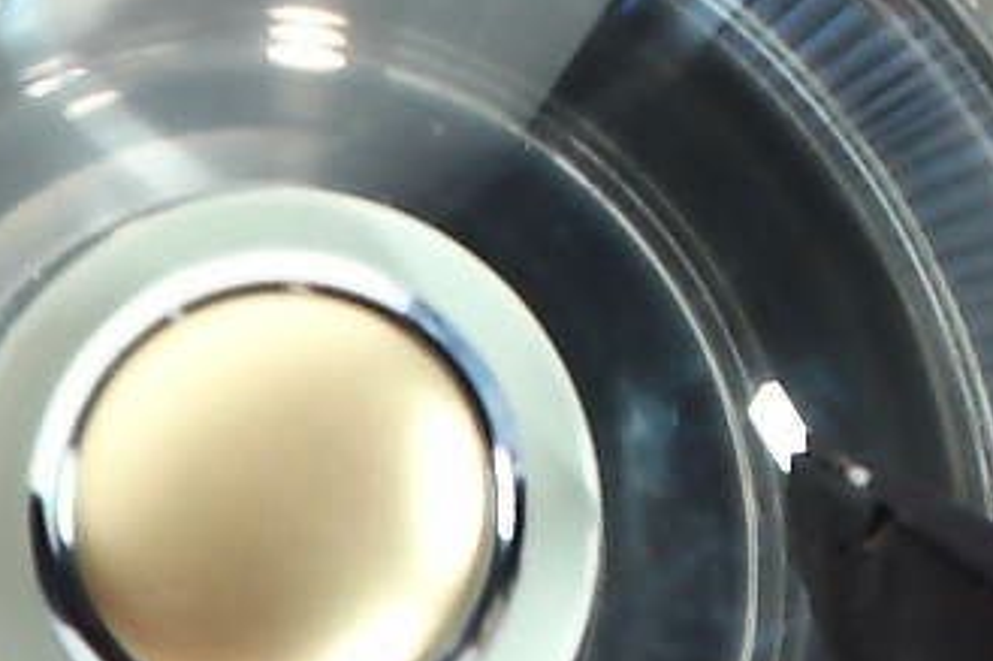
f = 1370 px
1. The lid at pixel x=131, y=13 stays put; to reach it, must the round knob move farther from the camera or closer to it?
Farther.
2. Tell me if the round knob is up or down from the lid in this photo.
Down.
3. Based on this photo, does the end effector appear left of the lid?
No.
